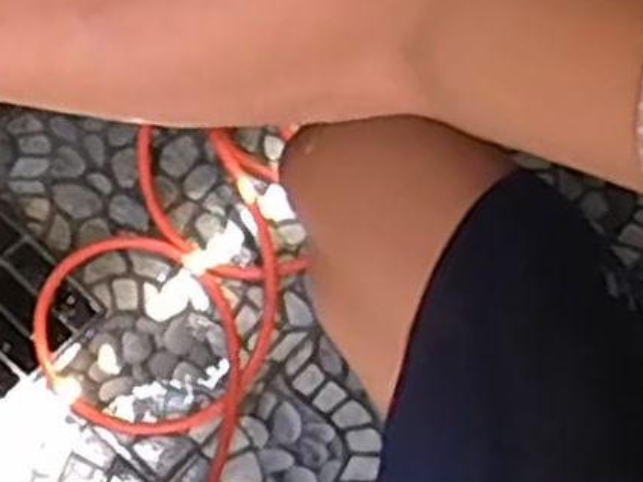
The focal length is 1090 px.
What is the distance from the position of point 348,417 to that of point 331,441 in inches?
0.96

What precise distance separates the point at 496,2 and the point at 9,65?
0.148 m

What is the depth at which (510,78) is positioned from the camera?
0.334 metres

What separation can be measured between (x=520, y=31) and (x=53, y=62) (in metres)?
0.141

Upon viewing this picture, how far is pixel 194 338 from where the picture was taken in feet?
3.068

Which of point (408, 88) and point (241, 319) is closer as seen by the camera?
point (408, 88)

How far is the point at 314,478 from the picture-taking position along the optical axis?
0.902m

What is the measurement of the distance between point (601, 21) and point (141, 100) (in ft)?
0.463

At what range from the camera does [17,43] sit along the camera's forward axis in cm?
32.3

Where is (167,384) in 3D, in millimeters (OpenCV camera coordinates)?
(-131, 122, 919)

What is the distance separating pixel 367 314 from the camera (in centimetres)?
67.6

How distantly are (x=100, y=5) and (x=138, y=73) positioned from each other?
2.7 centimetres

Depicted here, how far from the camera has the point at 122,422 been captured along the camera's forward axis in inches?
35.49

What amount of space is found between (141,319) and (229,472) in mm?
152

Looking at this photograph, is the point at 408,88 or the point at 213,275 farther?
the point at 213,275

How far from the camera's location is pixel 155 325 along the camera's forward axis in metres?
0.936

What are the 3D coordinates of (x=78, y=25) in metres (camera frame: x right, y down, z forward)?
(-0.074, -0.066, 0.325)

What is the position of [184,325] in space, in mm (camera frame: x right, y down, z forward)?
(-118, 73, 935)

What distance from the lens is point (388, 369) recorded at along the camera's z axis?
25.58 inches

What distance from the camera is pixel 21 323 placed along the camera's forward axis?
92.5 cm
